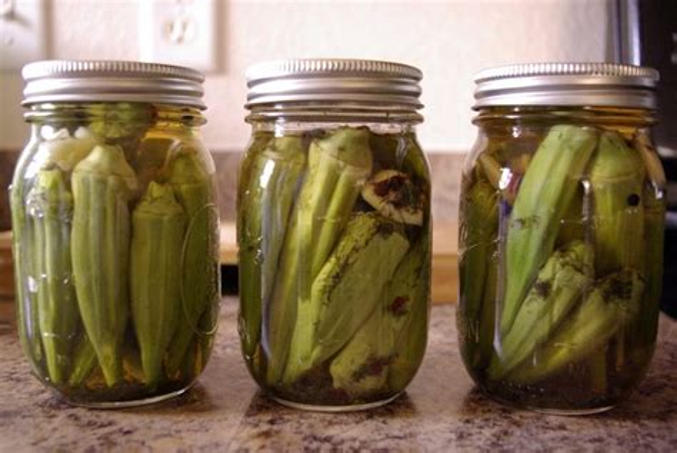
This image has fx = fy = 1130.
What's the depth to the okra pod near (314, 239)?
17.5 inches
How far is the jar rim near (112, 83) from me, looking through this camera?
17.3 inches
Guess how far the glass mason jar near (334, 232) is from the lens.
17.4 inches
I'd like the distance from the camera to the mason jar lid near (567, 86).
17.3 inches
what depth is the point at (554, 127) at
17.6 inches
